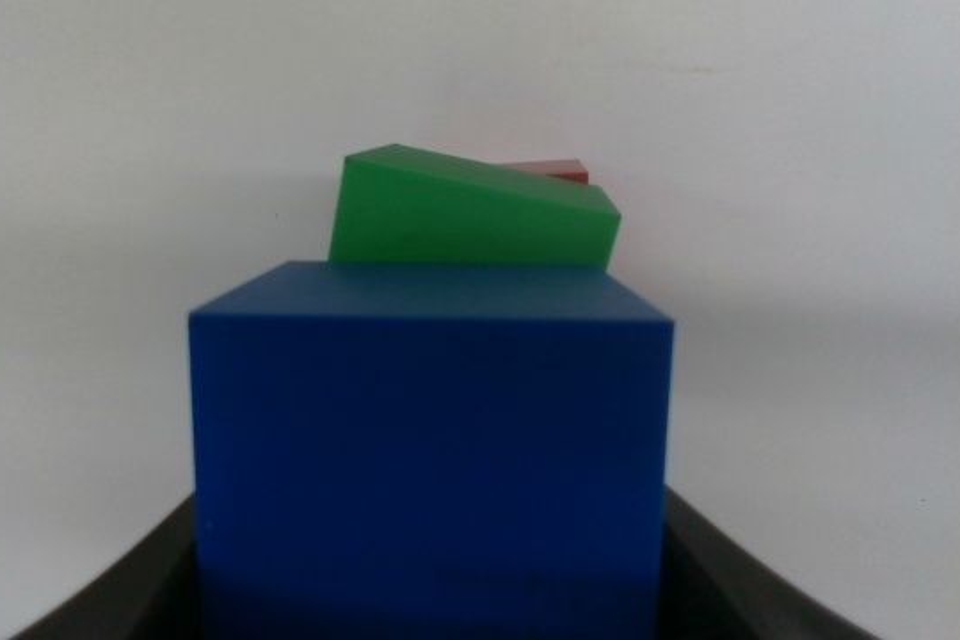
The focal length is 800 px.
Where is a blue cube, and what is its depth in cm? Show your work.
Position in the image: (432, 397)
Edges: (196, 451), (664, 451)
Size in the image = 664 - 196 = 468 px
True size ≈ 5.6 cm
Depth = focal length * true size / size in the image = 800 * 5.6 / 468 = 9.6 cm
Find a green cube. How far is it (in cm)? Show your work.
Position in the image: (432, 207)
Edges: (338, 201), (615, 209)
Size in the image = sqrt((615 - 338)^2 + (209 - 201)^2) = 277 px
True size ≈ 5.0 cm
Depth = focal length * true size / size in the image = 800 * 5.0 / 277 = 14.4 cm
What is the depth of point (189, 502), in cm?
10.4
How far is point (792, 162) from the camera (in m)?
0.227
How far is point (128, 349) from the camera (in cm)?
25.6
